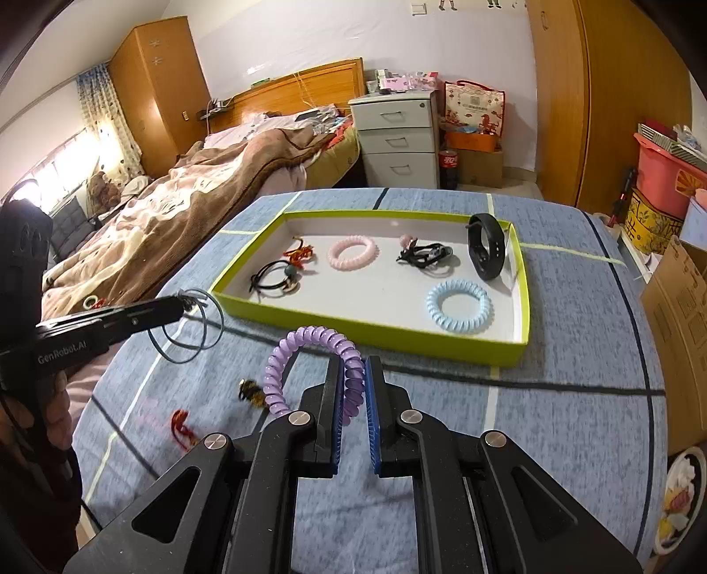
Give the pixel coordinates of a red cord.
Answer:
(181, 426)

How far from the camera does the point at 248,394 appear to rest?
18.9 cm

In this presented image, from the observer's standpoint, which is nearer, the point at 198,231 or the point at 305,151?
the point at 198,231

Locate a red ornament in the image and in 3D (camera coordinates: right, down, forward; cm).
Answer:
(301, 254), at (-5.7, -4.7, 30.0)

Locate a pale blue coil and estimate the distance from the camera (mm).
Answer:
(460, 306), 217 mm

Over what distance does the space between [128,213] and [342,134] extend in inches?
49.15

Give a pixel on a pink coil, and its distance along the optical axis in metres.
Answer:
(352, 252), 0.297 metres

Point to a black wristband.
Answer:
(486, 252)

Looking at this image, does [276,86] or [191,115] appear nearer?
[276,86]

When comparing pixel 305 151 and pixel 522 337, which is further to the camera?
pixel 305 151

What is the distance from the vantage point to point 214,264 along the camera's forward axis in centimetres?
34.5

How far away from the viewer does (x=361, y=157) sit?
51.05 inches

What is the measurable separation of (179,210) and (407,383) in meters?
0.95

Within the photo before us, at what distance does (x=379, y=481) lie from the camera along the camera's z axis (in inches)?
5.44

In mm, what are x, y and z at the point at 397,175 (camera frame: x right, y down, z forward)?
(240, -636, 1316)

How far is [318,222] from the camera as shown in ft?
1.08

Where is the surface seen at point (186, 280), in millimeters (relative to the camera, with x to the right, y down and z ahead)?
(-234, -23, 334)

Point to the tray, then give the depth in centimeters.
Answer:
(367, 329), 19.0 centimeters

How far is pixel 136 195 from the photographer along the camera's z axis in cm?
169.0

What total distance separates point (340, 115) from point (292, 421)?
1.74 metres

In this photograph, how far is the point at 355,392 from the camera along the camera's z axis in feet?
0.39

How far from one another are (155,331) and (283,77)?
1.93m

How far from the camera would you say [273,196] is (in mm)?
471
